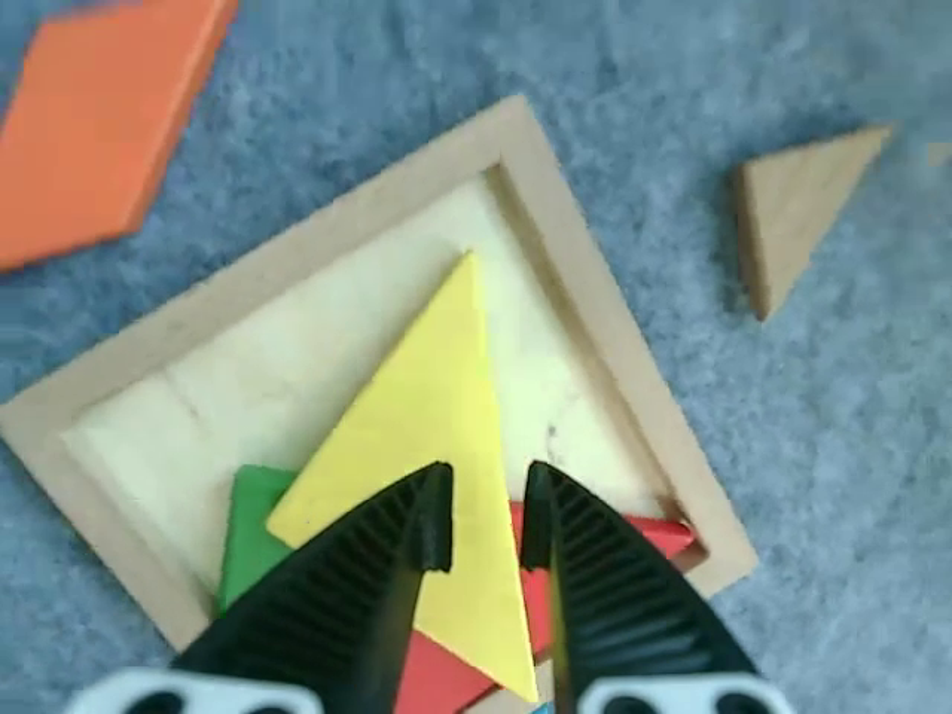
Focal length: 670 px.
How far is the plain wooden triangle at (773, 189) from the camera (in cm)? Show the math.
Physical span ≈ 2.4 cm
Endpoints: (737, 166), (830, 226)
Span in pixels = √((830 − 737)² + (226 − 166)²) = 111 px
Distance from the camera = focal length × physical span ÷ span in pixels = 670 × 2.4 ÷ 111 = 14.5 cm
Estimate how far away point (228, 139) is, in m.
0.13
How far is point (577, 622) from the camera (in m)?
0.09
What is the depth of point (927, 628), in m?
0.17
